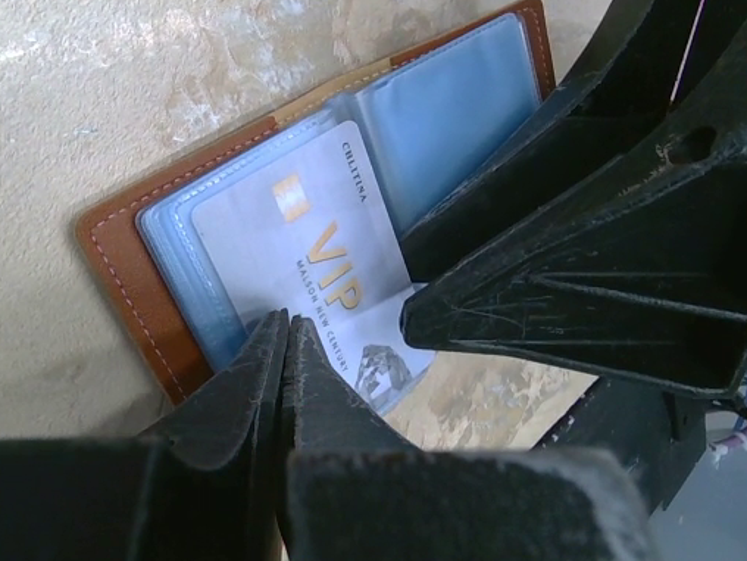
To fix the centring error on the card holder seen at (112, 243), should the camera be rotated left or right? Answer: left
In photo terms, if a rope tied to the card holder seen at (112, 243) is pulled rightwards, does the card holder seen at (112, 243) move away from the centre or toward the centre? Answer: toward the centre
